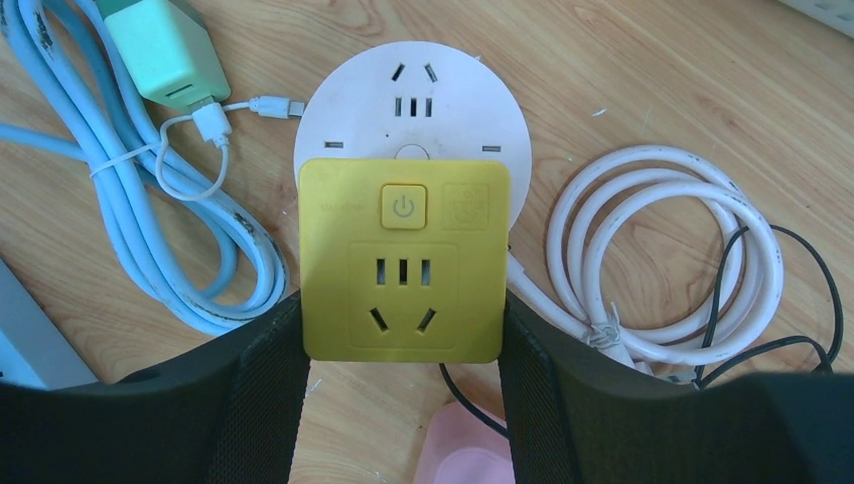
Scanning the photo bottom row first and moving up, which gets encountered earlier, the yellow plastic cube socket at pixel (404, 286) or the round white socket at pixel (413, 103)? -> the yellow plastic cube socket
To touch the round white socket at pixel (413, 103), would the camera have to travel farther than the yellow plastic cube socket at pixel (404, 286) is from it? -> yes
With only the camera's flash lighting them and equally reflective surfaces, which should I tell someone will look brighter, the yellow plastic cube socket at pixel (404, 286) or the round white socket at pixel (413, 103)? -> the yellow plastic cube socket
